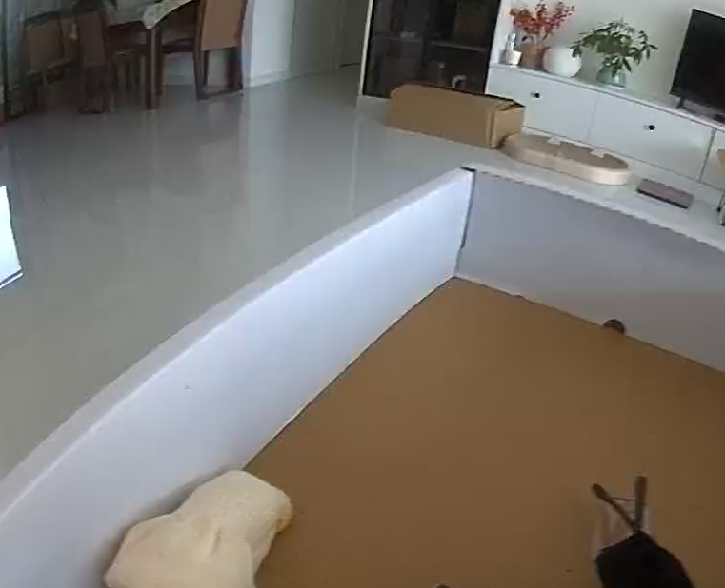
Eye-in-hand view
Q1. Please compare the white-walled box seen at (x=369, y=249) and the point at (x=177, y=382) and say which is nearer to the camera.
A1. point at (x=177, y=382)

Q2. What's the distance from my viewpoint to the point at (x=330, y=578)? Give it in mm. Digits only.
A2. 251

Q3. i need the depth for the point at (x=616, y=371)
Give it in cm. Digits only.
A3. 39.8

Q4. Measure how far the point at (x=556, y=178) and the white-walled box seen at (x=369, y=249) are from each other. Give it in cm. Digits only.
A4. 234.6

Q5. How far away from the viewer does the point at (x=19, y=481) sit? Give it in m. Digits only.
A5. 0.191

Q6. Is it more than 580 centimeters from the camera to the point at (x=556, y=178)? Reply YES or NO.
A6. NO

